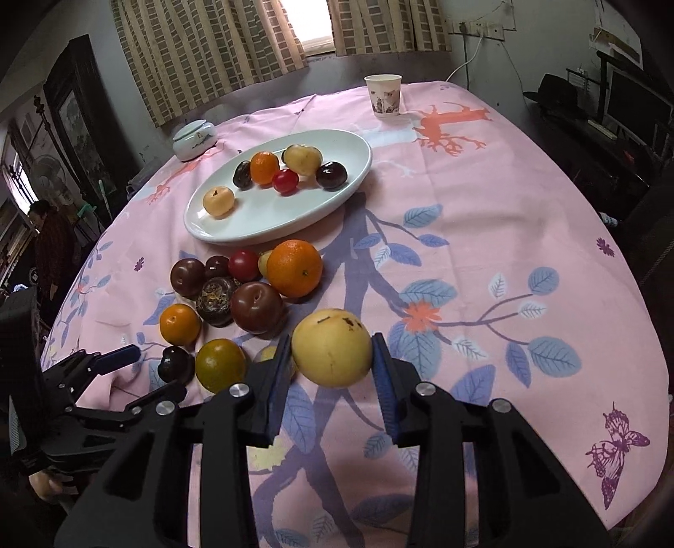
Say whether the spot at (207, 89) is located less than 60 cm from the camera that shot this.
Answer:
No.
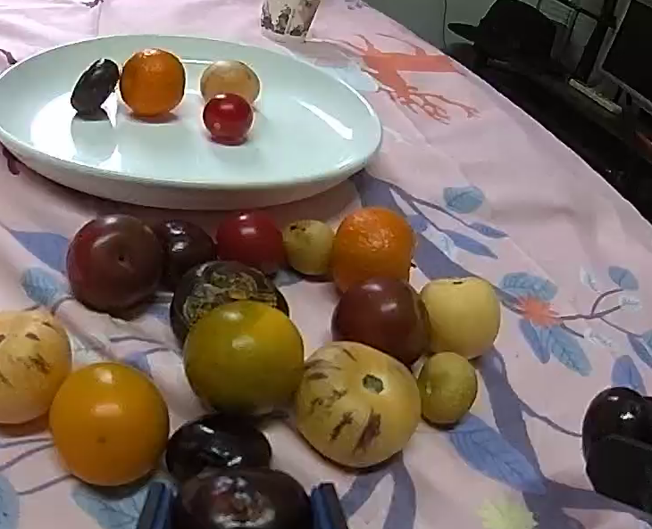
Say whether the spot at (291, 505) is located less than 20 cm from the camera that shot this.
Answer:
Yes.
